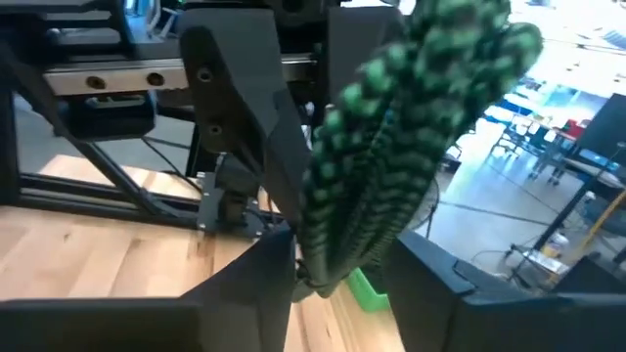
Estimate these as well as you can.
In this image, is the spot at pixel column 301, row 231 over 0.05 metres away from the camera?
yes
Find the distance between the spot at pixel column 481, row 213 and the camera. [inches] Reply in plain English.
The spot at pixel column 481, row 213 has a depth from the camera of 144.3 inches.
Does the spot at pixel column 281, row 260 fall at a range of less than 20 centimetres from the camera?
yes
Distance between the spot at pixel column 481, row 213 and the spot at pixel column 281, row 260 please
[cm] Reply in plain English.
The spot at pixel column 481, row 213 and the spot at pixel column 281, row 260 are 412.8 centimetres apart.
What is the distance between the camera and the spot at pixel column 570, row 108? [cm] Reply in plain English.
Along the camera's viewing axis, the spot at pixel column 570, row 108 is 432.7 centimetres out.
